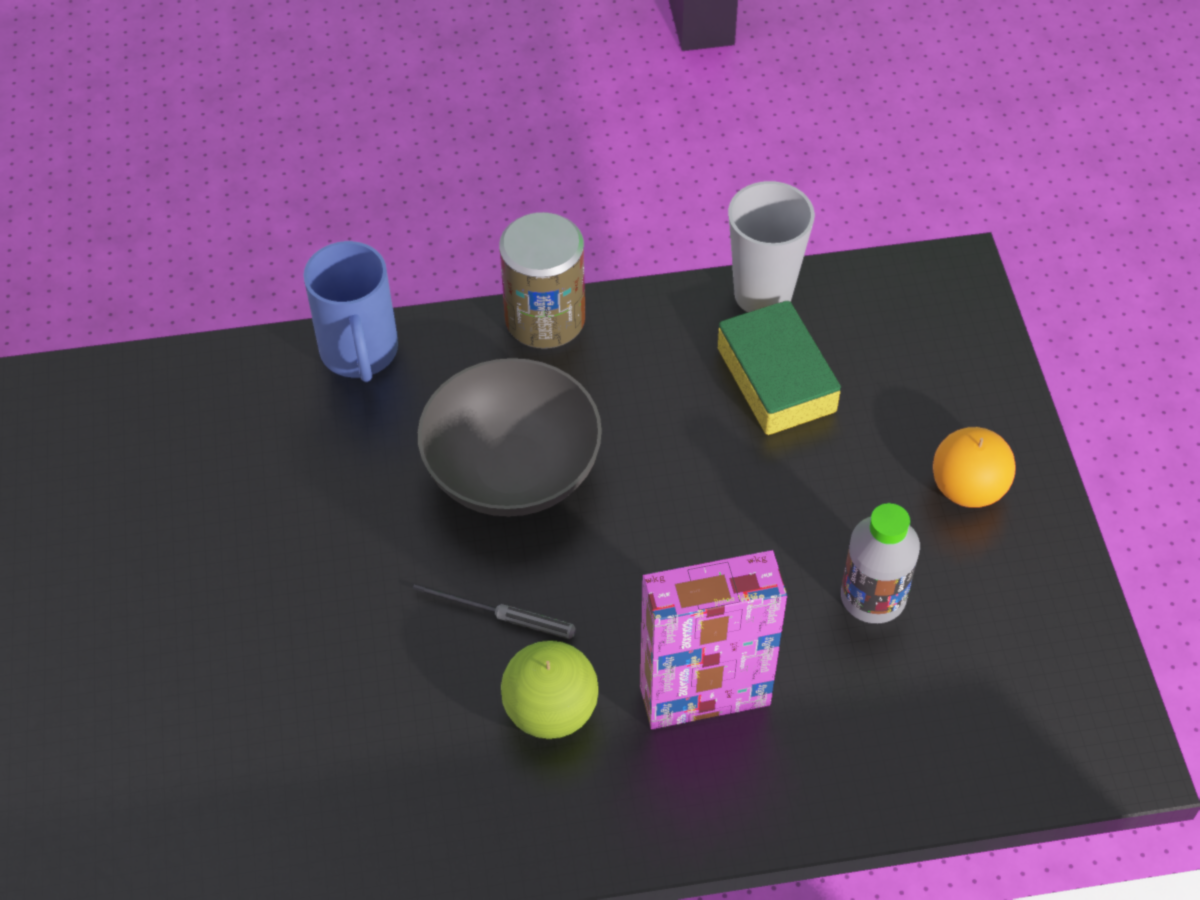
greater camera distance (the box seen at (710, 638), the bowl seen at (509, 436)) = bowl
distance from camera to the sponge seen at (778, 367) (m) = 1.6
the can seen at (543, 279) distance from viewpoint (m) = 1.6
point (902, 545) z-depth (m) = 1.5
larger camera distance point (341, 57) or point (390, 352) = point (341, 57)
